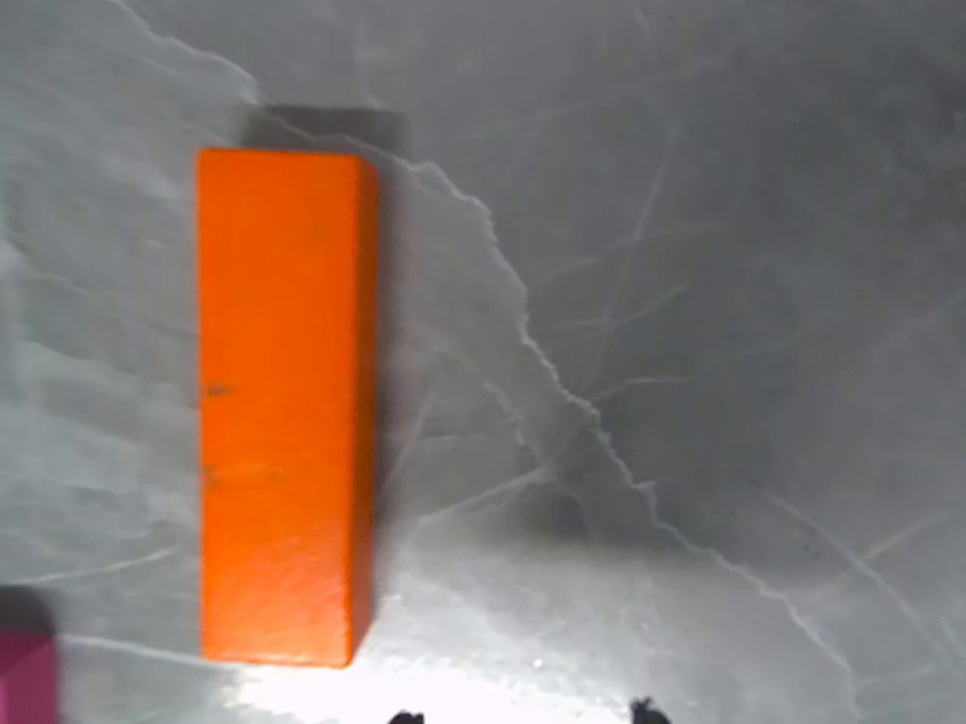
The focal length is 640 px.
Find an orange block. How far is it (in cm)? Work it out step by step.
Location: (283, 205)
Endpoints: (287, 153), (287, 663)
Size in pixels = 663 - 153 = 510 px
Real size: about 8.9 cm
Distance = focal length * real size / size in pixels = 640 * 8.9 / 510 = 11.2 cm
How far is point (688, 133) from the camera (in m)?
0.123
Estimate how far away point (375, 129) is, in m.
0.126
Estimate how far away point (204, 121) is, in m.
0.127
